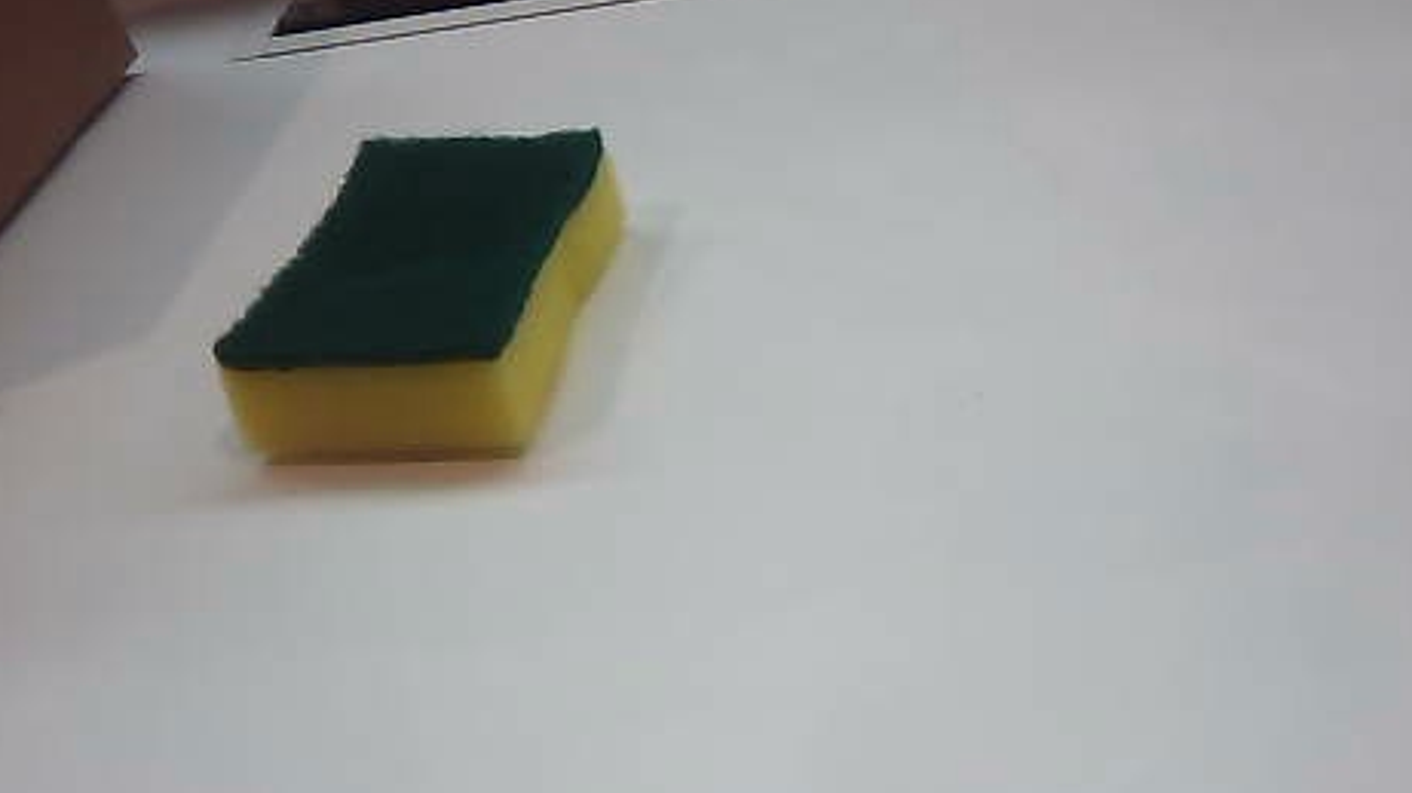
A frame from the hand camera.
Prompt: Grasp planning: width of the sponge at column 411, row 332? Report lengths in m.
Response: I'd put it at 0.079 m.

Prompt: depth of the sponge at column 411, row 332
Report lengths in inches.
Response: Roughly 12.4 in.

